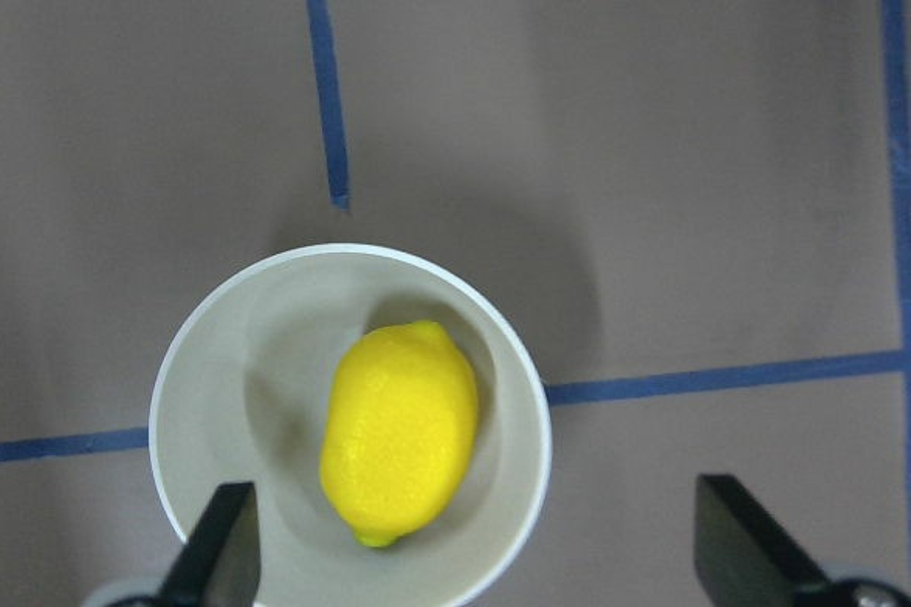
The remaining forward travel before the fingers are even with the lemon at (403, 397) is 12.9 centimetres.
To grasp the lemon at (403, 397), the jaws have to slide left.
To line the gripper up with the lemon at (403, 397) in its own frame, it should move 1.9 centimetres to the left and 2.0 centimetres down.
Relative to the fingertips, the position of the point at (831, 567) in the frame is lower.
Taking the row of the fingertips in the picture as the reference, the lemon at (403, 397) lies above it.
